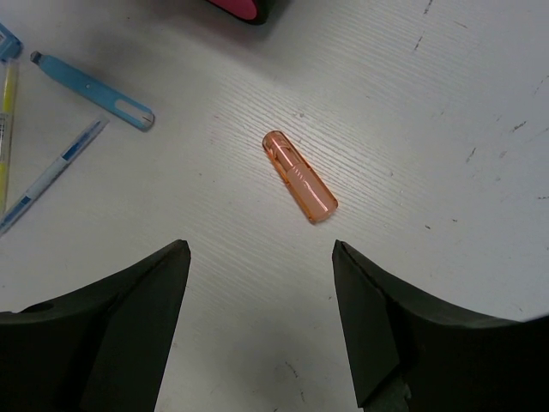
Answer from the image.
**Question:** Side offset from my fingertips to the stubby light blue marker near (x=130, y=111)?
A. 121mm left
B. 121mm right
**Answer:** A

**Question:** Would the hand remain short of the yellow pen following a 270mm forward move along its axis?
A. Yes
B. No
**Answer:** B

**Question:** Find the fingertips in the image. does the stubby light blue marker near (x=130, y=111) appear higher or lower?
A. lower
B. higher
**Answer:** B

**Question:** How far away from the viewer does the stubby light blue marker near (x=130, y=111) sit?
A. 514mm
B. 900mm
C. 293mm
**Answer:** C

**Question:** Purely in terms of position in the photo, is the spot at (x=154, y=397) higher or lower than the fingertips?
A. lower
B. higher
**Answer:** A

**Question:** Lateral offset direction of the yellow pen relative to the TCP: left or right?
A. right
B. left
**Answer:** B

